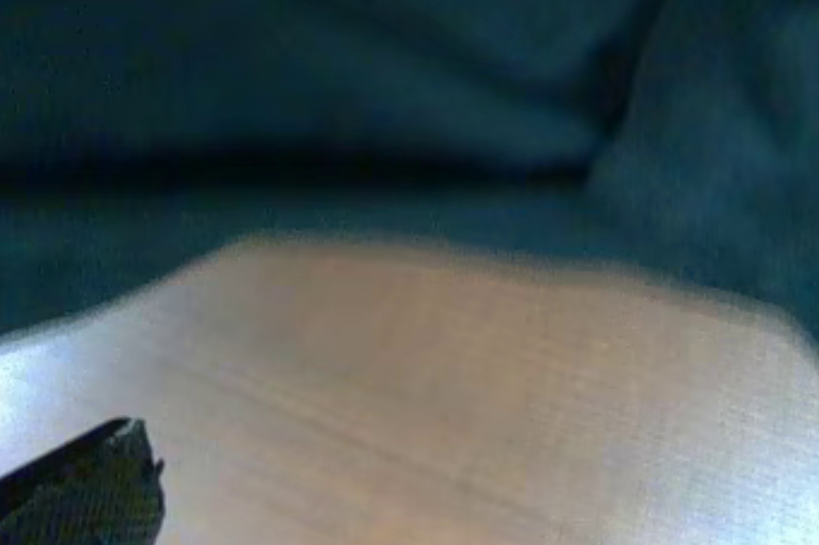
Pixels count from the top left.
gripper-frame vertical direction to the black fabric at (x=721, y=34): up
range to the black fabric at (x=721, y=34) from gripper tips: 0.131 metres
